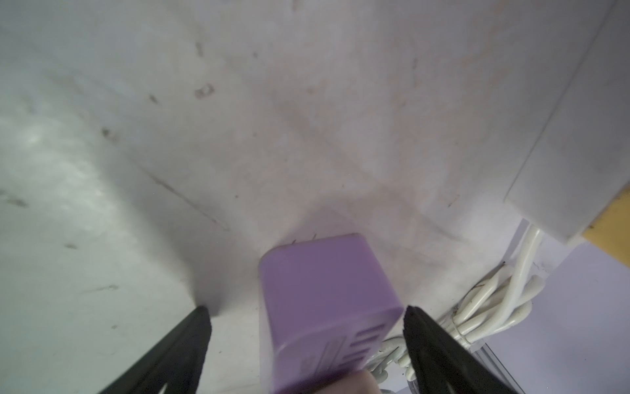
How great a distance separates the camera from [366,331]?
0.261 ft

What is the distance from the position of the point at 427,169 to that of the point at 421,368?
70mm

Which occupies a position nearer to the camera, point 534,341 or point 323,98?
point 323,98

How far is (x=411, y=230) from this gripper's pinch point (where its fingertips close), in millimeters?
62

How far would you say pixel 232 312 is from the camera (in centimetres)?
10.2

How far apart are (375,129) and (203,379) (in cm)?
16.5

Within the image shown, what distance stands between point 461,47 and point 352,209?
5.7 cm

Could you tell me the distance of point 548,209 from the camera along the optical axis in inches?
4.19

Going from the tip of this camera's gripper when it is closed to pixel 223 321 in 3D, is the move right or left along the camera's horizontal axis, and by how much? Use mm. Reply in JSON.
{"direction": "left", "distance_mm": 42}

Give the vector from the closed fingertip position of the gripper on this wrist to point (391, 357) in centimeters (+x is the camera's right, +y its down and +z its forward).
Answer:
(9.3, 12.9, 16.2)

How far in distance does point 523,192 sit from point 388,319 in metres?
0.100

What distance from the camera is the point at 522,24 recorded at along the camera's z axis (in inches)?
2.48

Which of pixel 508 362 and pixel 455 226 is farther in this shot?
pixel 508 362

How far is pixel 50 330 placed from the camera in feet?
0.243

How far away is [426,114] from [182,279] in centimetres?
10.0

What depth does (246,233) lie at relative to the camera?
76 millimetres

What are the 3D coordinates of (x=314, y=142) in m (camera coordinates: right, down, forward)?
(0.001, -0.014, 0.064)

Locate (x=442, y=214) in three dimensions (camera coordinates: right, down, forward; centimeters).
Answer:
(6.7, 1.0, 11.2)

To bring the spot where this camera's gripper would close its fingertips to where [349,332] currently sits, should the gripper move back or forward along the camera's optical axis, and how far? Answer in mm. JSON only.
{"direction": "back", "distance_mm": 20}

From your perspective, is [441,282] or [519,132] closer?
[519,132]

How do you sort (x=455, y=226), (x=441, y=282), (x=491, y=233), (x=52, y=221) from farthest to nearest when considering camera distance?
(x=441, y=282), (x=491, y=233), (x=455, y=226), (x=52, y=221)

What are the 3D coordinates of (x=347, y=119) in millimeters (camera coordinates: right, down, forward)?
(10, -20, 63)

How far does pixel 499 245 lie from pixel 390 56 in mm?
172

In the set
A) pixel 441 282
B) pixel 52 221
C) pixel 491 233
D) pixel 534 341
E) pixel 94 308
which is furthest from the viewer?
pixel 534 341

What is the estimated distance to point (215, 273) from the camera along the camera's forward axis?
3.28 inches

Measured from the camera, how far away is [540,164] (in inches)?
4.13

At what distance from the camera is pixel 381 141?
0.235 ft
